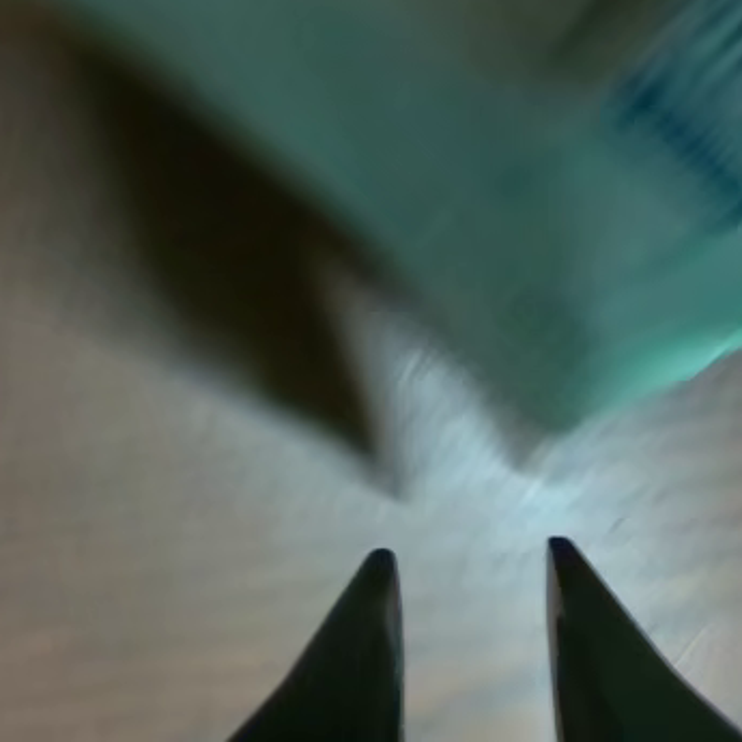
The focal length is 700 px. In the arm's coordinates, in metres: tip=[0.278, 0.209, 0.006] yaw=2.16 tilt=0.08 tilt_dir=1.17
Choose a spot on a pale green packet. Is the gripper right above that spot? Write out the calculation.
Pale green packet: at (588, 289)
Spot straight below the gripper: (451, 519)
Gap right in the picture ≈ 0.017 m
Gap up in the picture ≈ 0.040 m
Picture right, in the arm's axes = (cos(yaw), sin(yaw)) = (cos(2.16), sin(2.16)) = (-0.556, 0.831)
Picture up, in the arm's axes = (-sin(yaw), cos(yaw)) = (-0.831, -0.556)
Move = gap right · picture right + gap up · picture up = 0.017 · (-0.556, 0.831) + 0.040 · (-0.831, -0.556) = (-0.043, -0.008) m
New position = tip + move = (0.278, 0.209) + (-0.043, -0.008) = (0.235, 0.201) m
Length of the move = √((-0.043)² + (-0.008)²) = 0.044 m
Lined up (within 0.02 m)? 0.044 ≥ 0.02, so no
